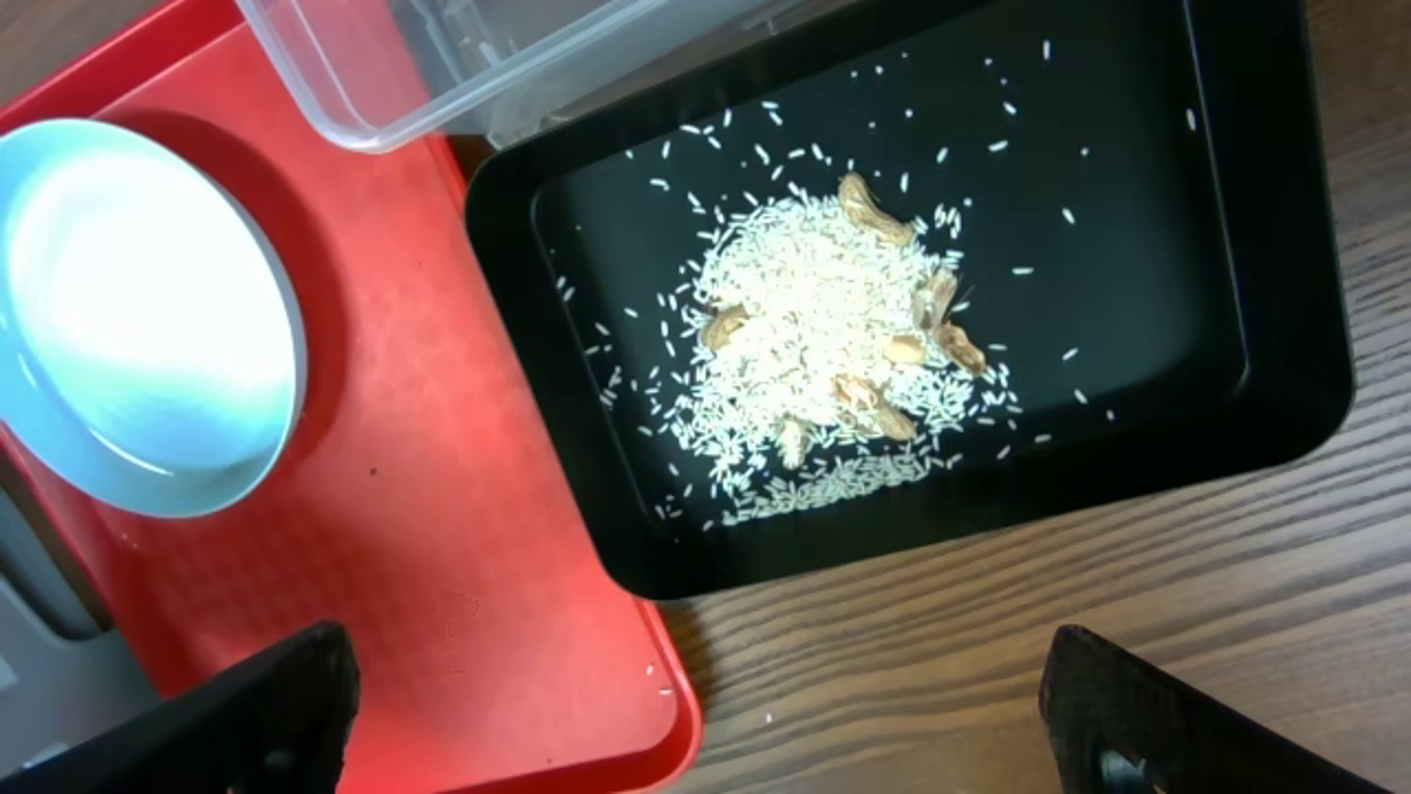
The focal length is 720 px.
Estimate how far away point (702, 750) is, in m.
0.358
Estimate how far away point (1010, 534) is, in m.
0.299
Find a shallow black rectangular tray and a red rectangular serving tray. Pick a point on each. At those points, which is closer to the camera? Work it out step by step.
Shallow black rectangular tray: pixel (1187, 287), depth ≈ 26.0 cm
Red rectangular serving tray: pixel (408, 537), depth ≈ 35.2 cm
Depths: 26.0 < 35.2
Closer to the camera: shallow black rectangular tray
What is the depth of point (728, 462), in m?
0.311
